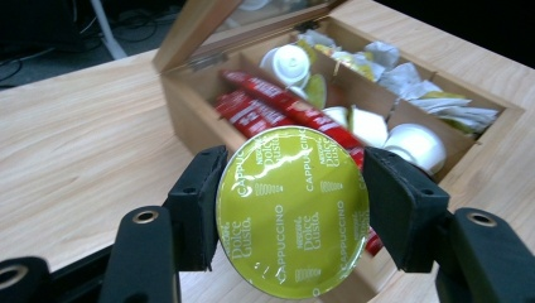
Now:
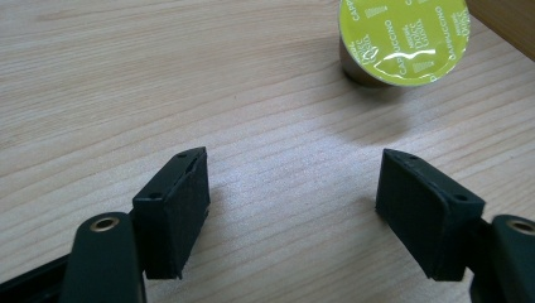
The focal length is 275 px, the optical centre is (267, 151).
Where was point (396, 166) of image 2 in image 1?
on the gripper
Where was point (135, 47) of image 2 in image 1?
out of view
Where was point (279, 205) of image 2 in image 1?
out of view
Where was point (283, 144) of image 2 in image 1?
out of view
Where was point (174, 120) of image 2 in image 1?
out of view
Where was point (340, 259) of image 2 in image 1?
out of view
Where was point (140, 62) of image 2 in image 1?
out of view
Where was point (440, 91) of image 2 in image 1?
out of view
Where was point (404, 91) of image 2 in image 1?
out of view
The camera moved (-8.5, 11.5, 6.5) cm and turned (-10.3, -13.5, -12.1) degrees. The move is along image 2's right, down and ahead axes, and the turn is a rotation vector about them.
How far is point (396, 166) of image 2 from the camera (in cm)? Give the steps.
Match in image 1: it moves with the camera, so can't triangulate
Depth by eye ≈ 8.0 cm
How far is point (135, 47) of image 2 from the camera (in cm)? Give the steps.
Match in image 1: out of view, so can't triangulate
Depth by eye ≈ 15.2 cm
